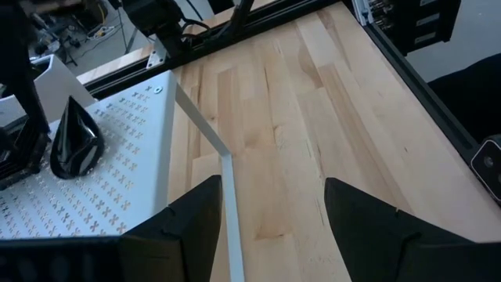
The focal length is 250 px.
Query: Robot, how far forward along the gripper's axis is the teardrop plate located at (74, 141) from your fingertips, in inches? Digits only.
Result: 3.9
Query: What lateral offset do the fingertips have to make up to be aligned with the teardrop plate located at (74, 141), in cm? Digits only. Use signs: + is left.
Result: +15.8
